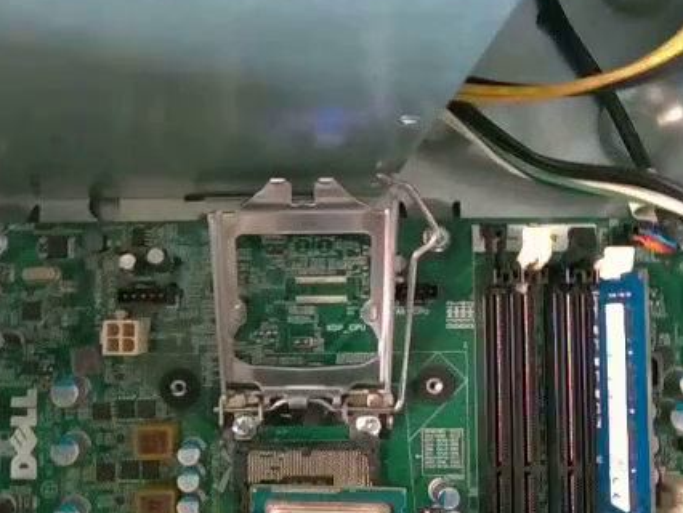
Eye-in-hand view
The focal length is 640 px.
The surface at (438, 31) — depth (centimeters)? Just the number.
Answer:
8.7
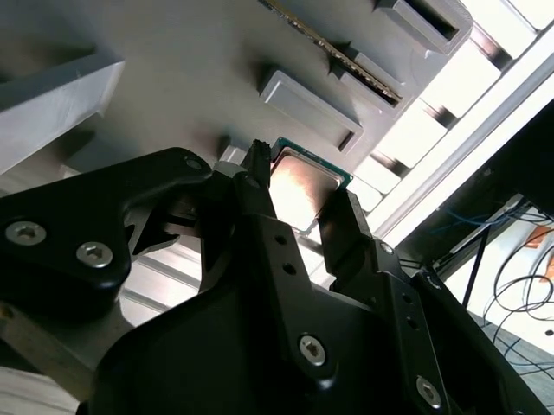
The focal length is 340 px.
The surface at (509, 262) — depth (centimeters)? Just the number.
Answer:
120.7
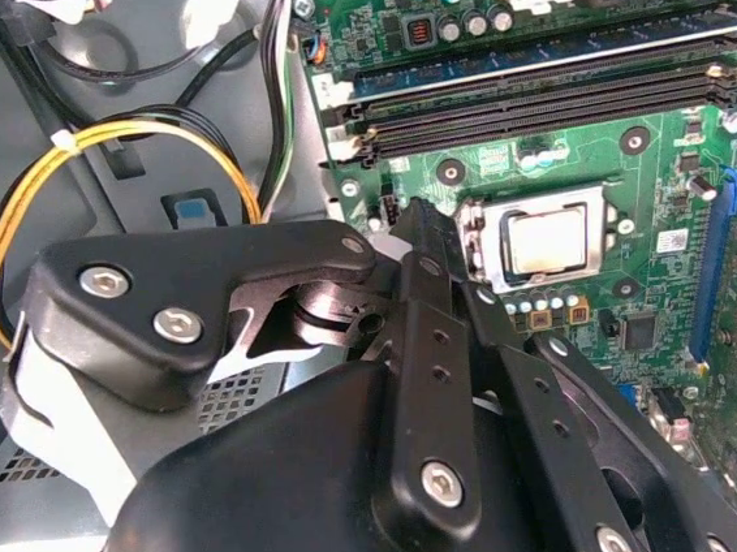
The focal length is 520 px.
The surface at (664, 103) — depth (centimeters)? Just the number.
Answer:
18.9
